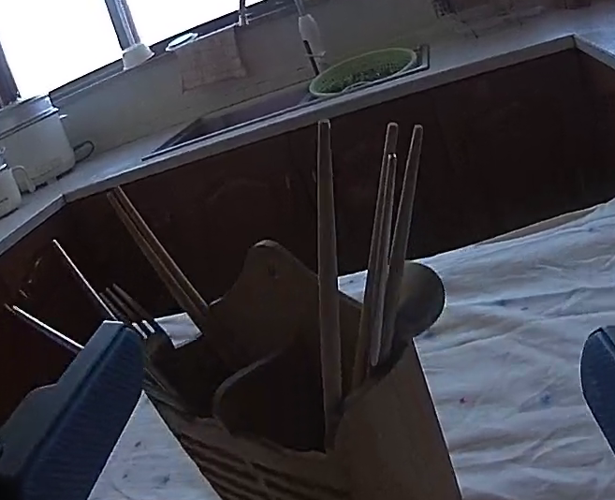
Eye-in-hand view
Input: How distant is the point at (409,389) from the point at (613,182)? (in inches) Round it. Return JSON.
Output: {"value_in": 42}
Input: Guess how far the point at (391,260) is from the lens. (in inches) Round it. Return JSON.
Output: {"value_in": 9}
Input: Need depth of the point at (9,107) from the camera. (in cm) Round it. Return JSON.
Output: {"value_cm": 178}
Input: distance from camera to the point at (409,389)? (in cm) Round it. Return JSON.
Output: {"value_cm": 26}
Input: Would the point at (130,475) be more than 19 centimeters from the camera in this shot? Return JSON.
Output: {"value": true}
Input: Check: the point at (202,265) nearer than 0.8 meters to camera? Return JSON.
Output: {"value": false}
